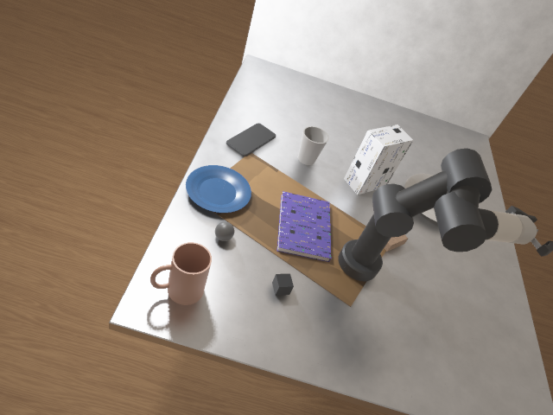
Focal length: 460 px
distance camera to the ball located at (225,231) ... 99 cm
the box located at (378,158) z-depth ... 115 cm
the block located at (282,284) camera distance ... 94 cm
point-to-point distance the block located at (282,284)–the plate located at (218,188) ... 31 cm
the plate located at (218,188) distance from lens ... 111 cm
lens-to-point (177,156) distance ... 239 cm
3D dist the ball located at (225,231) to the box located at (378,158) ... 43 cm
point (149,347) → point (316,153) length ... 97 cm
